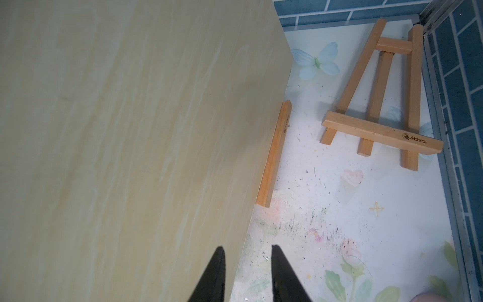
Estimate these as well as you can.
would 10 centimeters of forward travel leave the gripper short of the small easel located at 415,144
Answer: Yes
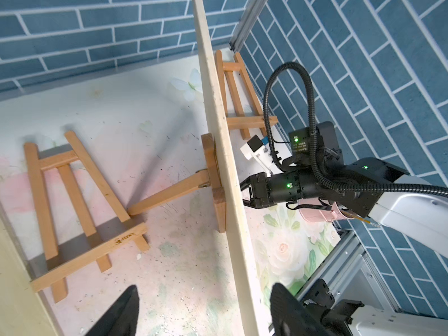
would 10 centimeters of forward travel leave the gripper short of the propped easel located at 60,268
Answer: Yes
